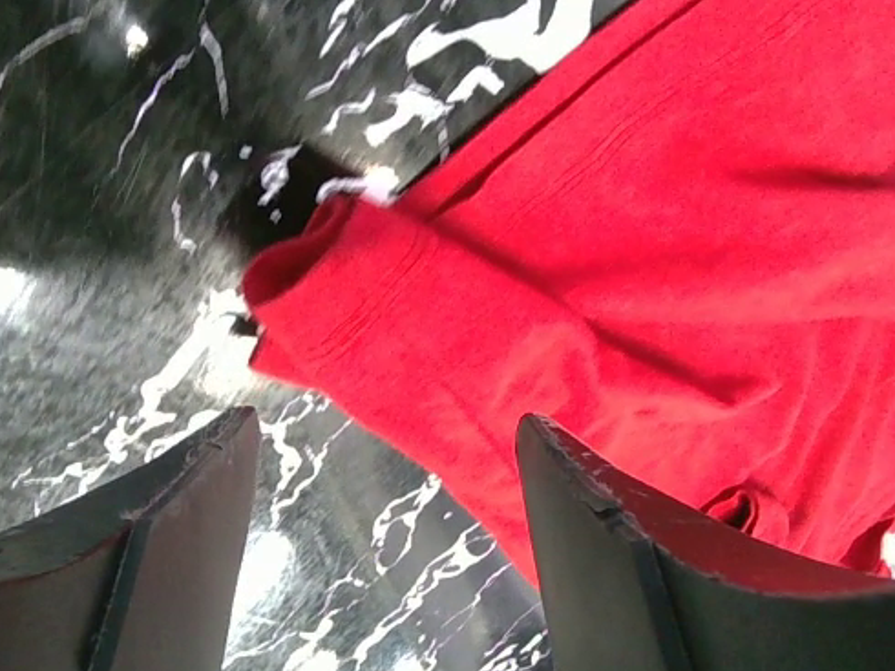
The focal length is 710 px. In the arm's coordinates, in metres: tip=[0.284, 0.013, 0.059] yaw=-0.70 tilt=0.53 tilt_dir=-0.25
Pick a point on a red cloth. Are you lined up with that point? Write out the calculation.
Red cloth: at (700, 255)
Spot straight below the gripper: (330, 348)
Offset right in the image ≈ 0.125 m
Offset up in the image ≈ -0.007 m (measured in the arm's xy plane; from this camera angle, the point appears above the landing spot)
Image right, in the arm's axes = (cos(yaw), sin(yaw)) = (cos(-0.70), sin(-0.70)) = (0.765, -0.644)
Image up, in the arm's axes = (-sin(yaw), cos(yaw)) = (0.644, 0.765)
Move = offset right · image right + offset up · image up = 0.125 · (0.765, -0.644) + (-0.007) · (0.644, 0.765) = (0.091, -0.086) m
Goal = tip + move = (0.284, 0.013) + (0.091, -0.086) = (0.375, -0.073) m
Length of the move = √(0.091² + (-0.086)²) = 0.125 m
Lined up (within 0.02 m)? 0.125 ≥ 0.02, so no
